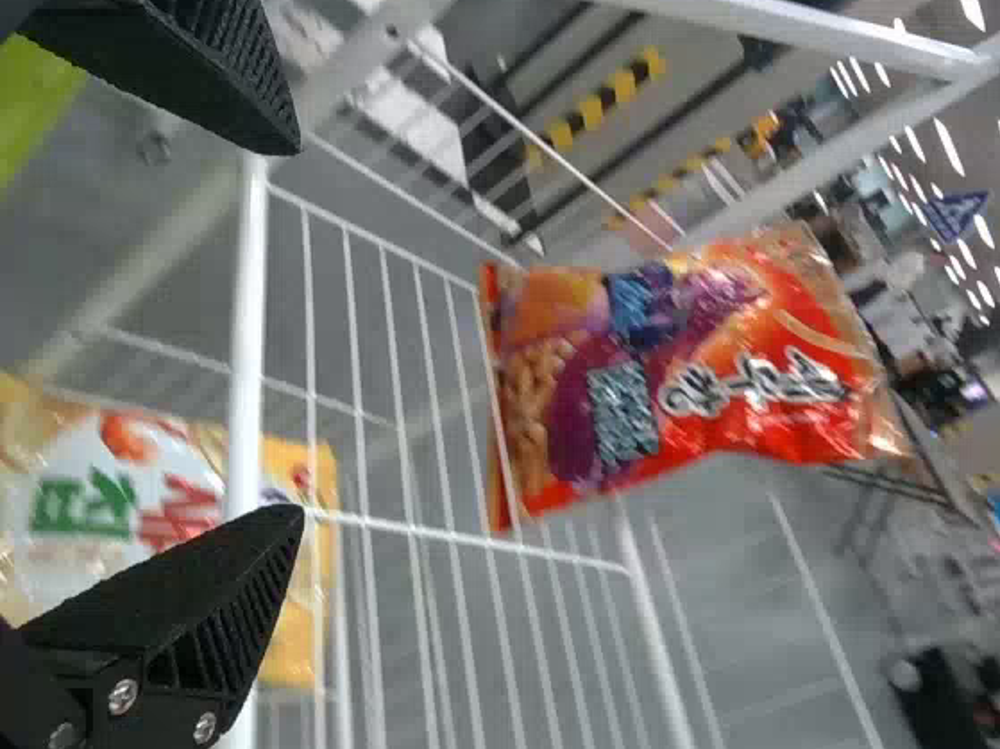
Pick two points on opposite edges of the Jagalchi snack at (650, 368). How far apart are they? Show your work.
True size: about 20.5 cm
Endpoints: (498, 397), (865, 328)
Size in pixels = sqrt((865 - 498)^2 + (397 - 328)^2) = 373 px
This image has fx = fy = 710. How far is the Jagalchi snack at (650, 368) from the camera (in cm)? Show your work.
Distance = focal length * true size / size in pixels = 710 * 20.5 / 373 = 39.0 cm
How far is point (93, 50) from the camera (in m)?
0.114
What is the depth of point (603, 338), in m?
0.383
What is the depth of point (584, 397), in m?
0.370
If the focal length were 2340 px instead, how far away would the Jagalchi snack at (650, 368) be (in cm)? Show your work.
Distance = focal length * true size / size in pixels = 2340 * 20.5 / 373 = 128.6 cm
